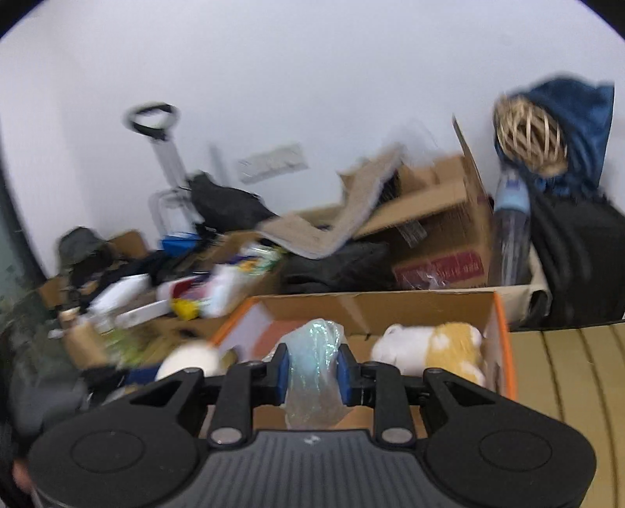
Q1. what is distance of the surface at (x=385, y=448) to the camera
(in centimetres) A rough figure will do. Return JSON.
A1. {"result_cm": 5}

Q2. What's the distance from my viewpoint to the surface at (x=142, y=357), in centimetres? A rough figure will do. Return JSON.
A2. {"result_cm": 50}

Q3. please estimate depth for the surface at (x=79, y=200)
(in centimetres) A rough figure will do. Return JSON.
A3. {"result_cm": 128}

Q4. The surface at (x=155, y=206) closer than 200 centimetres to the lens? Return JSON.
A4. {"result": true}

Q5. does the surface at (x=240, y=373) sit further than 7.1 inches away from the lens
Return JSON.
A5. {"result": false}

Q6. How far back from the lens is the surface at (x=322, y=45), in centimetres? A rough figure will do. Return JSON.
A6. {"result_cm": 62}

